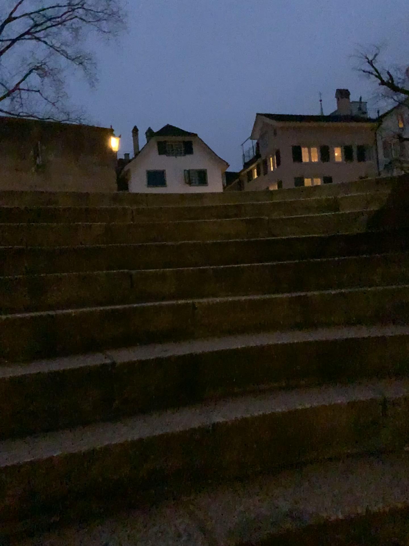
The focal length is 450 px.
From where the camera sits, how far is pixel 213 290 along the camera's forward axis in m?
2.35

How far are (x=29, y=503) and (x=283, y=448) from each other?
0.76m

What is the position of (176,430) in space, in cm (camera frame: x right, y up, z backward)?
(-8, -49, -135)

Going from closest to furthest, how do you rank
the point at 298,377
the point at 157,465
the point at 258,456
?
the point at 157,465
the point at 258,456
the point at 298,377

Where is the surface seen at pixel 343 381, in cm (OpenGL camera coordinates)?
(55, -45, -178)

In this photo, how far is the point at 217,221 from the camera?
323 centimetres

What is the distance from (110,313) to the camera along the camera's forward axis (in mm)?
1999

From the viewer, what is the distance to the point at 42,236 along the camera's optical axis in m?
2.71

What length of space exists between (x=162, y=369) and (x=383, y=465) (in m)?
0.79

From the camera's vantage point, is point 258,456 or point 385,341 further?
point 385,341

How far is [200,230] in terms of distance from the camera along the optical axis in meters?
3.06

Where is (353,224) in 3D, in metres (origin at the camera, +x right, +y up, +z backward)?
(1.06, 0.31, -3.21)

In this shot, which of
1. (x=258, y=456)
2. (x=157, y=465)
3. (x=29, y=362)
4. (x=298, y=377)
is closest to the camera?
(x=157, y=465)

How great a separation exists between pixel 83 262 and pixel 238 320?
0.95 m

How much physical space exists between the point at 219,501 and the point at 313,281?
4.80 feet

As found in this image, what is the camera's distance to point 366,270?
2518 mm

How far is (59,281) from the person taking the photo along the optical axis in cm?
226

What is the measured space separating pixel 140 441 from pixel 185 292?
110 cm

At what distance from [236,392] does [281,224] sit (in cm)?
178

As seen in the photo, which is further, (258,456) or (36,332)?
(36,332)

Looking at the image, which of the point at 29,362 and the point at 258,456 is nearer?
the point at 258,456

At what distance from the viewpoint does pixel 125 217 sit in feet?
10.2

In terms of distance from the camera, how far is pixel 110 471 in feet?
4.11
